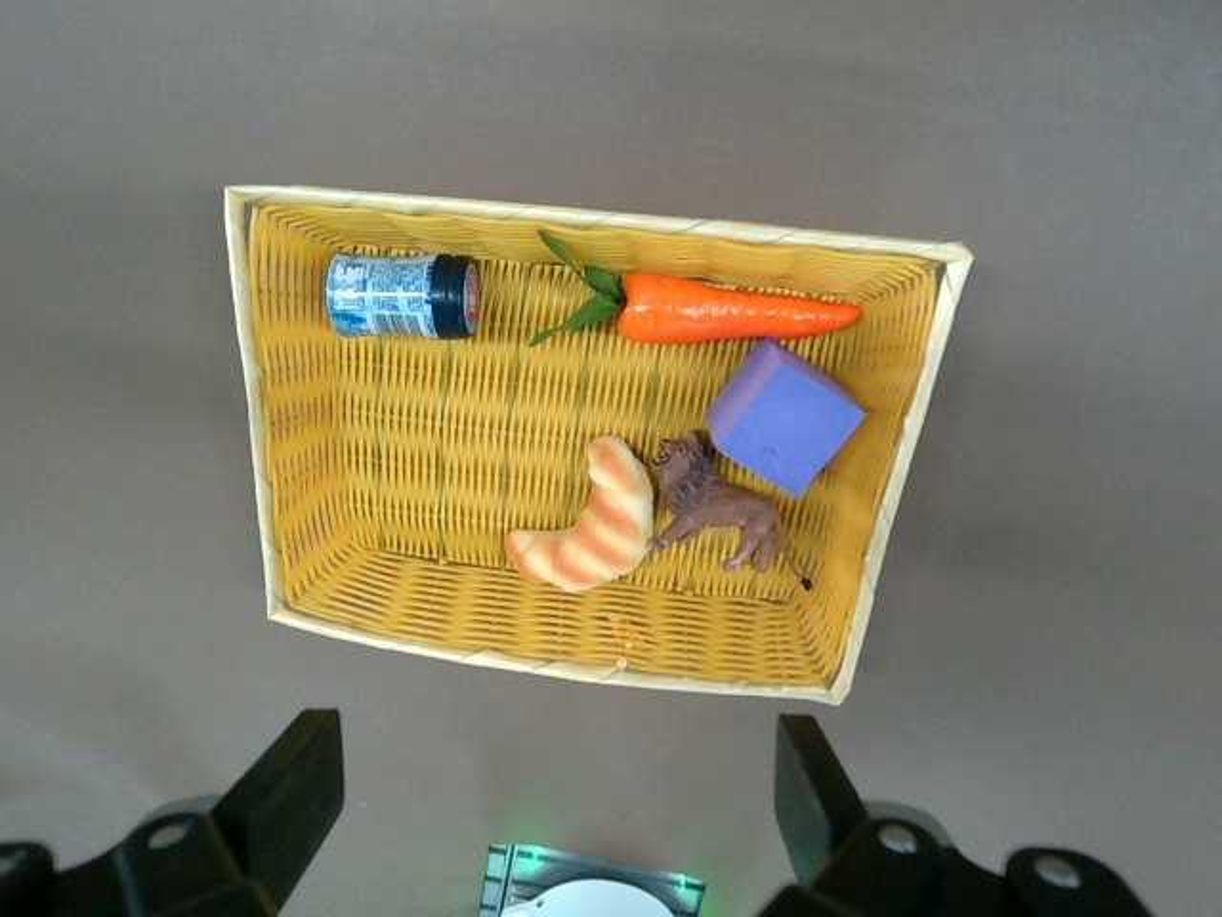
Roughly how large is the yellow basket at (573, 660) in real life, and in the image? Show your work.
True size ≈ 38.2 cm
Edges: (251, 413), (905, 474)
Size in the image = √((905 − 251)² + (474 − 413)²) = 657 px
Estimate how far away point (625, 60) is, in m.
0.407
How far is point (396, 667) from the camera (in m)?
0.577
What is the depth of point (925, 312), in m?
0.396
